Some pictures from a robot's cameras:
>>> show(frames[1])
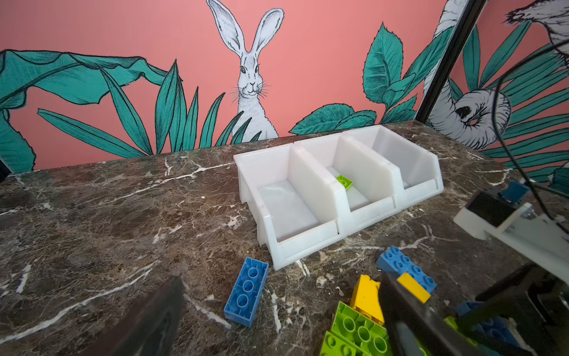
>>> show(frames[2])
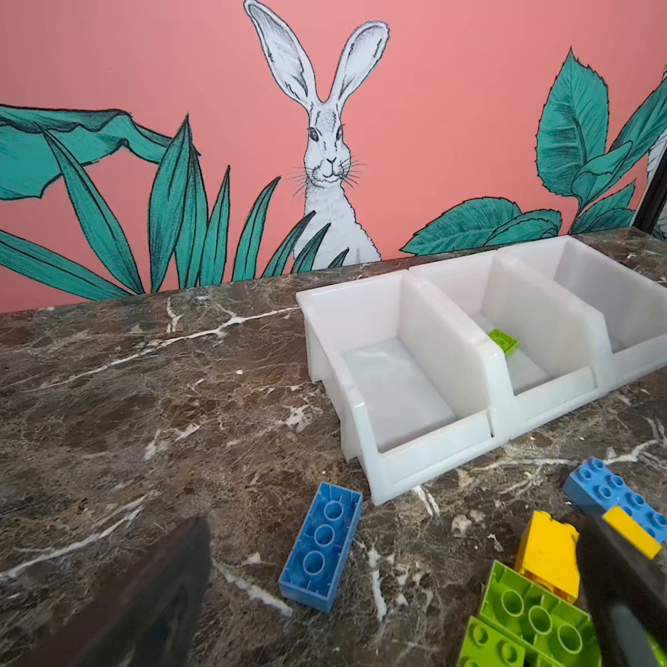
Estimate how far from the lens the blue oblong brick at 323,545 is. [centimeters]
23.5 cm.
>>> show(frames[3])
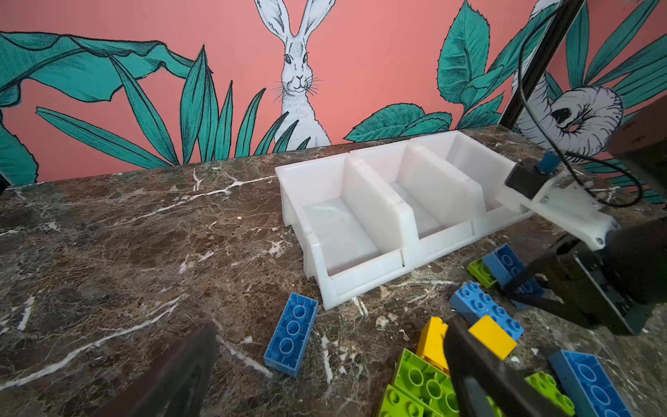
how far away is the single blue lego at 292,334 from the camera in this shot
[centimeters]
23.5 cm.
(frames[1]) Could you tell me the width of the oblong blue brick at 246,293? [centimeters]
3.5 cm.
